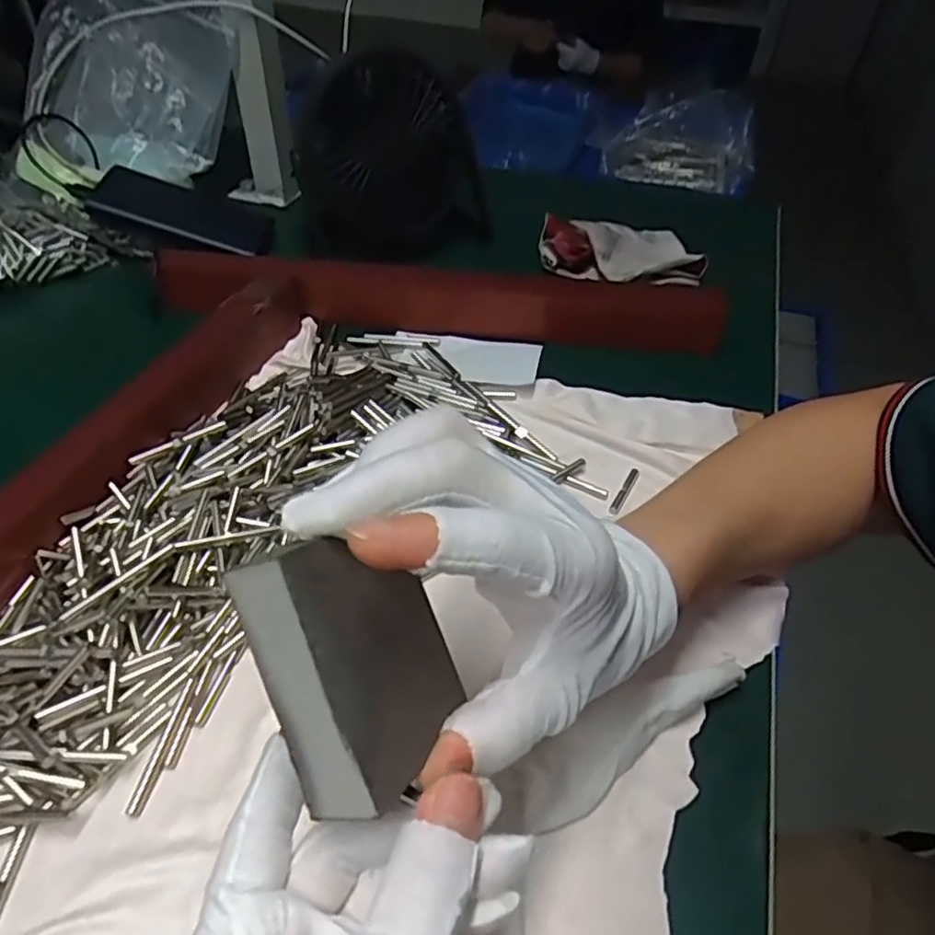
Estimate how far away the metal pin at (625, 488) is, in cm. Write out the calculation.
Edges: (637, 468), (611, 515)
Physical size ≈ 2.9 cm
Size in pixels = √((637 - 611)² + (515 - 468)²) = 54 px
Focal length ≈ 670 px
Distance = focal length × physical size / size in pixels = 670 × 2.9 / 54 = 36.0 cm
